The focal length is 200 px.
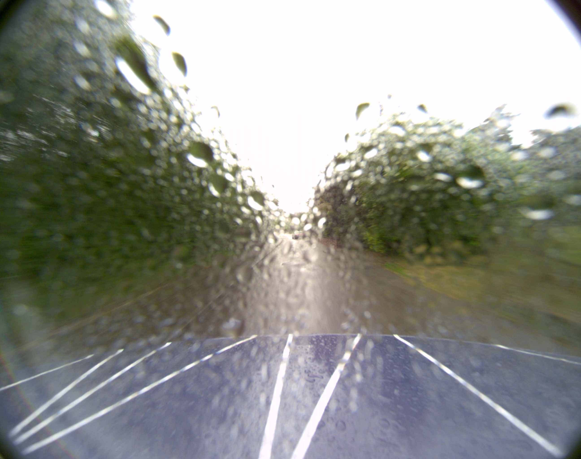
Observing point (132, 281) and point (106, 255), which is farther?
point (132, 281)

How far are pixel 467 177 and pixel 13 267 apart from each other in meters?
9.79

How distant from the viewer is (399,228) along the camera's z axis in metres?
7.73

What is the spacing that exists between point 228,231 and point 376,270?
25.5 feet

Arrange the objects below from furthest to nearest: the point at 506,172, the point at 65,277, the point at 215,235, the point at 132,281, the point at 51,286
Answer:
the point at 215,235
the point at 506,172
the point at 132,281
the point at 65,277
the point at 51,286

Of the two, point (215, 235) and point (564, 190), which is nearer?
point (215, 235)

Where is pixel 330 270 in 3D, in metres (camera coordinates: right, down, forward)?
(1.62, 1.59, 8.47)

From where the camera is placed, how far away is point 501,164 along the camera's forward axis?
6.06m

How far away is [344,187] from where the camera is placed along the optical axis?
41.8ft

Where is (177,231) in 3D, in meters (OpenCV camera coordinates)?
(-3.49, 0.00, 6.26)

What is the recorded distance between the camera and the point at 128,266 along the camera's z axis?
14.8 ft

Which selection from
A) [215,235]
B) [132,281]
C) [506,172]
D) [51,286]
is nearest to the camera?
[51,286]

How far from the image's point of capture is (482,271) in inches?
221

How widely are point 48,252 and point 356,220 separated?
12.2m

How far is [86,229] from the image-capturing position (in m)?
3.91

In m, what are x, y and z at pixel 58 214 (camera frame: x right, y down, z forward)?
(-4.20, -0.30, 3.67)

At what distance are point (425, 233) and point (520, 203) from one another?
263 centimetres

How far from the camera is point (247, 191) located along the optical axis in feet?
62.5

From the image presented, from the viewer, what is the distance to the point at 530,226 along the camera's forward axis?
12.8ft

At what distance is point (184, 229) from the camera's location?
6673mm

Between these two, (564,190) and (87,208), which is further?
(564,190)

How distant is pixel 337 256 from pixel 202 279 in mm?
8184

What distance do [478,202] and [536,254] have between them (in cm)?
315
